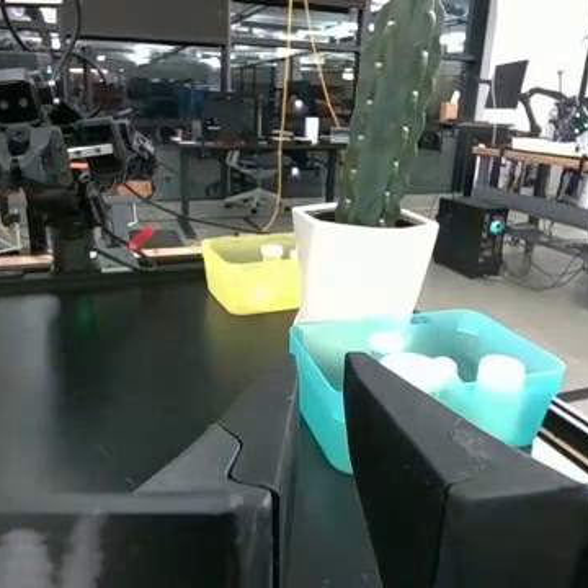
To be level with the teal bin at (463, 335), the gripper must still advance 33.2 cm.
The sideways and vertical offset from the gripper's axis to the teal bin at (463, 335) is 15.2 cm to the right and 14.8 cm down.
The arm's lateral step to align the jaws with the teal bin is 15.2 cm to the right.
